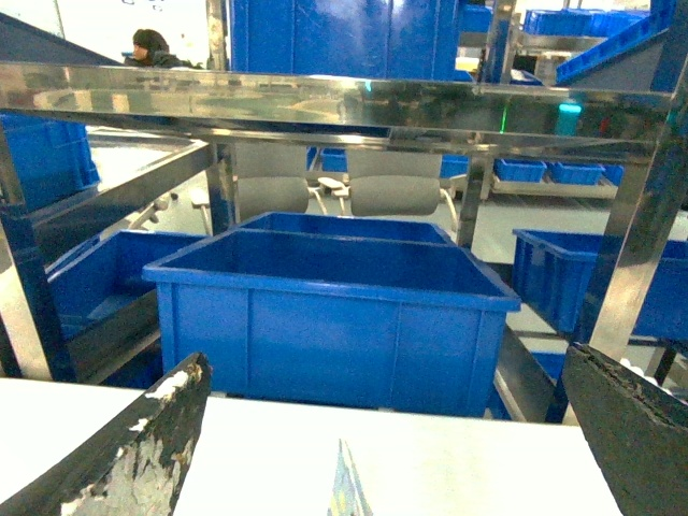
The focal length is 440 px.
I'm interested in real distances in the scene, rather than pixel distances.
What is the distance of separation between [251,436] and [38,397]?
261 mm

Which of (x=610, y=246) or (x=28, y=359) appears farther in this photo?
(x=28, y=359)

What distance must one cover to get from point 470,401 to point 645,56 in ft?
1.473

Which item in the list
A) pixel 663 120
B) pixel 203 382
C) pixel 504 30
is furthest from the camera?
pixel 504 30

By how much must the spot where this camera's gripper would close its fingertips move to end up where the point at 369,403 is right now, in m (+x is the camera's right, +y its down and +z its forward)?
(0.011, 0.156, 0.470)

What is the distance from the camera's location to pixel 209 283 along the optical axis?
0.526 meters

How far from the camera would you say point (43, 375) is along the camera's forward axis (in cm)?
54.4

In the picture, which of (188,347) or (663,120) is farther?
(188,347)

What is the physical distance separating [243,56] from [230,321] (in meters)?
0.383

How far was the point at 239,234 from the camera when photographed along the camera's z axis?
2.810 feet

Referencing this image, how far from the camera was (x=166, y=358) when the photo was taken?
57.1 cm

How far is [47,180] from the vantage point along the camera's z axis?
27.66 inches

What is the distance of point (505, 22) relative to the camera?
901mm

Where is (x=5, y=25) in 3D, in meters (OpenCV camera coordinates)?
(-0.399, -0.280, 0.492)

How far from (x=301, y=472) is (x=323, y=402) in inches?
6.07

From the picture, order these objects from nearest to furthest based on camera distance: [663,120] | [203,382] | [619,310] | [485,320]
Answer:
[203,382] < [663,120] < [619,310] < [485,320]

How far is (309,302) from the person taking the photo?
531 millimetres

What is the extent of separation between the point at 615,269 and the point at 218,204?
3.153 ft

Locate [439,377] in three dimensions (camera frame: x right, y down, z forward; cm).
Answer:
(11.0, 14.1, 55.6)

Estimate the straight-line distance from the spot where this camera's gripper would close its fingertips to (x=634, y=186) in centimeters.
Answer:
39.0

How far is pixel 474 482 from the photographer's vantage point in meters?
0.419

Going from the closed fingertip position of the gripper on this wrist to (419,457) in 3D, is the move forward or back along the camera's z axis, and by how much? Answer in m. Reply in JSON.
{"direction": "forward", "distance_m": 0.343}

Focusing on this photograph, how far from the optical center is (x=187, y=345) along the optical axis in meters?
0.561

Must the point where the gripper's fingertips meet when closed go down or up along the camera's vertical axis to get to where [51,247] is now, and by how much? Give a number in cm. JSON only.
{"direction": "up", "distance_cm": 5.3}

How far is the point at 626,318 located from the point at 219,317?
1.509 feet

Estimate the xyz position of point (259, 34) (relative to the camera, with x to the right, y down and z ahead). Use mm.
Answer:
(-134, -334, 609)
